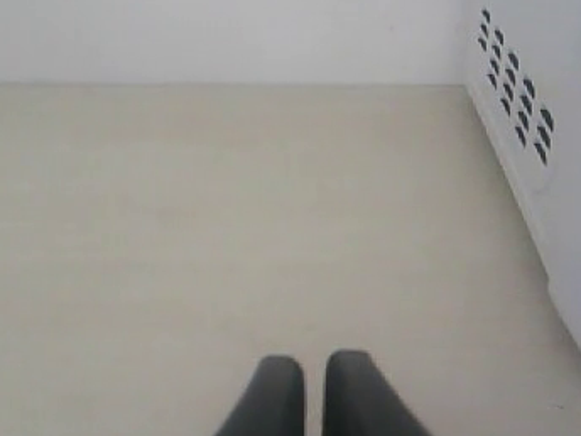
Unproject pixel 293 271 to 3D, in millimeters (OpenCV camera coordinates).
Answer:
(1, 29, 445)

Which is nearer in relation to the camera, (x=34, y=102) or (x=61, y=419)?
(x=61, y=419)

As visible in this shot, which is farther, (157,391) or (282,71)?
(282,71)

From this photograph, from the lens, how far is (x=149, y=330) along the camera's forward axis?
40.4 cm

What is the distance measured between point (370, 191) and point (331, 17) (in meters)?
0.18

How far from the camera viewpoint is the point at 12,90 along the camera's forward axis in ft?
2.14

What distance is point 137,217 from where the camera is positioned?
19.40 inches

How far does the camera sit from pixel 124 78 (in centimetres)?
66.3

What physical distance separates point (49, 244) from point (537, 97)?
0.28 metres

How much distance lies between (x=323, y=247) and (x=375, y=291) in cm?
4.9

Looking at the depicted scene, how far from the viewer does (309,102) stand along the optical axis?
63.5 centimetres

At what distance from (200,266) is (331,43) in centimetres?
26.3

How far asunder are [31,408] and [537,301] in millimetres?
246

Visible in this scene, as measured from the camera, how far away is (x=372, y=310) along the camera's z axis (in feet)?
1.37

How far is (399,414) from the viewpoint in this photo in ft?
0.31

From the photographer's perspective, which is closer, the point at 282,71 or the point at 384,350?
the point at 384,350

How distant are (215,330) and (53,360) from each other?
75mm

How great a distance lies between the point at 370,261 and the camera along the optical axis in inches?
17.81

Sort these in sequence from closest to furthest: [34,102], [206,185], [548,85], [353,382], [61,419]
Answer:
[353,382], [61,419], [548,85], [206,185], [34,102]

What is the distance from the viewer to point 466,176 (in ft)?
1.75

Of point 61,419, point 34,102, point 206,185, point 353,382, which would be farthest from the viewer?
point 34,102

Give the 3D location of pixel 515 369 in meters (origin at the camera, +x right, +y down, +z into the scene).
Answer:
(0.103, 0.069, 0.379)

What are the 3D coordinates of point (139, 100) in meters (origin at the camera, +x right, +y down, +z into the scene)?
(-0.115, -0.089, 0.637)
